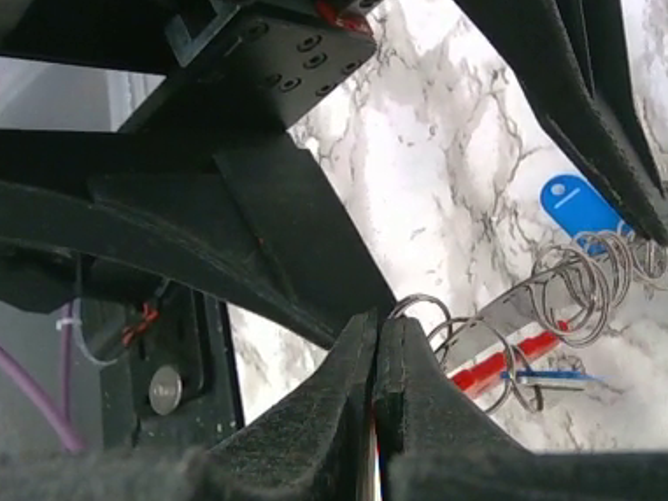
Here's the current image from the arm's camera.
- What distance separates the surface at (560, 207) from the camera? Round it.
- 12 in or so.
- Tell me the distance between the camera and the surface at (193, 212). Round it.
- Around 6 in.
- Estimate the true distance between the surface at (193, 212) and the surface at (2, 39). Round it.
- The distance is about 2 in.
